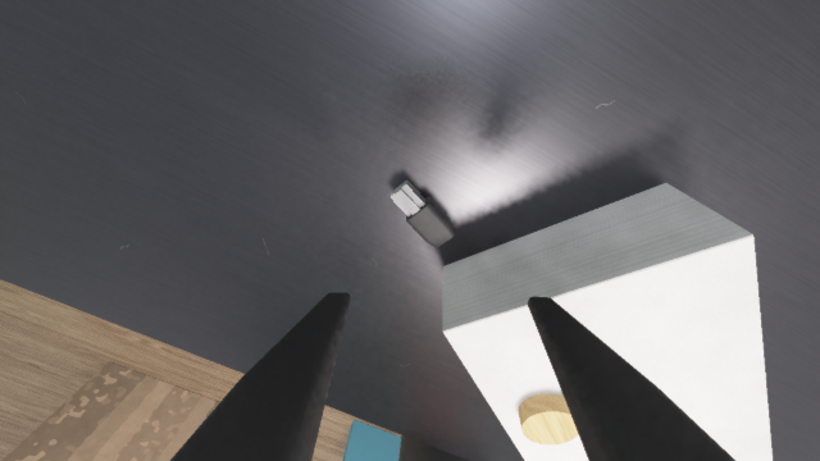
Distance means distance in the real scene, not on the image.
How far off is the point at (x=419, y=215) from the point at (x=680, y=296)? 11.6 centimeters
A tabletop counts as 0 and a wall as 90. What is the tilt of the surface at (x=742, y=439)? 0°
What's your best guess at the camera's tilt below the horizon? 61°
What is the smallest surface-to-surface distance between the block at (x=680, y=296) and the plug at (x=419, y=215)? 1.9 centimeters
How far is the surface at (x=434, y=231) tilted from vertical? 89°
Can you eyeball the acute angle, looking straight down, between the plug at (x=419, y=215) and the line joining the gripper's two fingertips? 47°
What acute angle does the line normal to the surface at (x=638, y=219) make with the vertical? 90°
